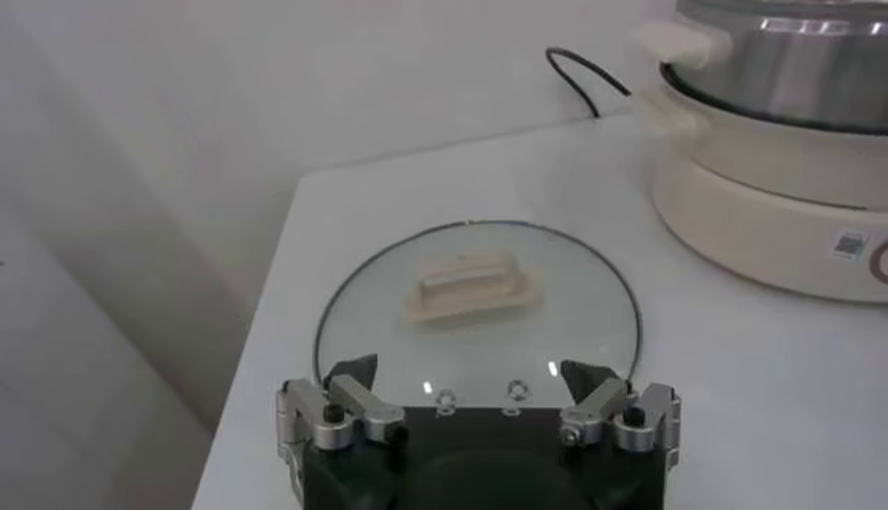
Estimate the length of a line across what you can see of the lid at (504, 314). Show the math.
Actual size ≈ 28.4 cm
Endpoints: (326, 310), (638, 318)
Apparent size = √((638 - 326)² + (318 - 310)²) = 312 px
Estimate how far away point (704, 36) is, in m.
0.323
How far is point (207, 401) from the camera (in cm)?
95.5
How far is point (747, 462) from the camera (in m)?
0.285
